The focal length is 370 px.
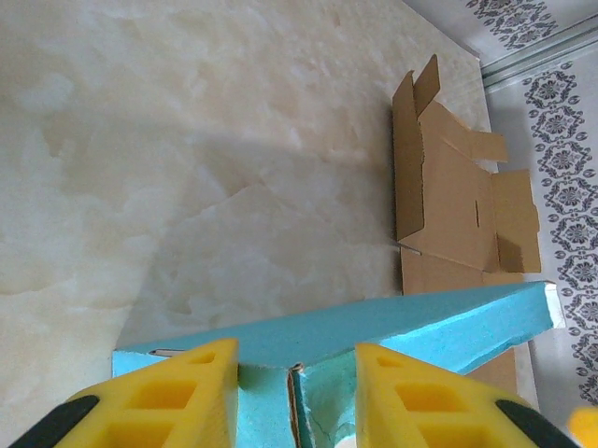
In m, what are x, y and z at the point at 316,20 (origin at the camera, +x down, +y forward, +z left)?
(-0.182, 0.320, -0.021)

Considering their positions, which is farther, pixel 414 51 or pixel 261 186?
pixel 414 51

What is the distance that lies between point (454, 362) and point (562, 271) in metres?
0.58

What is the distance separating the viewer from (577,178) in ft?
1.86

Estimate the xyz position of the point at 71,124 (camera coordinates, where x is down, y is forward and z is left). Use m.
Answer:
(-0.050, 0.176, 0.107)

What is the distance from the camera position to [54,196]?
0.546 feet

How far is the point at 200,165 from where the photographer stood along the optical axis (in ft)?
0.72

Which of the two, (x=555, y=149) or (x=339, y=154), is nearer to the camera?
(x=339, y=154)

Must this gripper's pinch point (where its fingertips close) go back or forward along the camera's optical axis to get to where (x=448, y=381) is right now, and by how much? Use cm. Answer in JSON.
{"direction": "back", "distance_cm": 2.3}

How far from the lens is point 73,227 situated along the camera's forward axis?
17.0cm

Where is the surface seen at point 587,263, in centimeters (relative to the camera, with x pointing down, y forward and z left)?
(5.6, 55.3, -44.8)

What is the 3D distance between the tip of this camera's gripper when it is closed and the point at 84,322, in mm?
121

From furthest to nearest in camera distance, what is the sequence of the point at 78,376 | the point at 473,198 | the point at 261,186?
the point at 473,198
the point at 261,186
the point at 78,376

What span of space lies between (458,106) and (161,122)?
1.445ft

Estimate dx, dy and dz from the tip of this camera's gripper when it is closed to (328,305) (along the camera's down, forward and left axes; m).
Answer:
(0.024, 0.180, -0.026)

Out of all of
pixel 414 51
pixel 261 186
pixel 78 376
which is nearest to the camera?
pixel 78 376

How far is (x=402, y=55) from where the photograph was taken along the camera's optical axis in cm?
41.9

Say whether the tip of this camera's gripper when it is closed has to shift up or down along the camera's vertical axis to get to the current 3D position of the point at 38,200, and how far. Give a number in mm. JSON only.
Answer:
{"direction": "up", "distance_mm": 46}

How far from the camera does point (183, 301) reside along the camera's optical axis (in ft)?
0.66

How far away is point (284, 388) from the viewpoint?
3.06 inches

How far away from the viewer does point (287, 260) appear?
25.4 centimetres

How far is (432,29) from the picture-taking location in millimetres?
489

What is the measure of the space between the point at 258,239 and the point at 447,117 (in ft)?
1.12

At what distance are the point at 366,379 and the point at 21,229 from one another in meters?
0.16

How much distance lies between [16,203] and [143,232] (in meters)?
0.06

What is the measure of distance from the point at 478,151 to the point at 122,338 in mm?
495

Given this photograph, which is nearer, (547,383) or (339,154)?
(339,154)
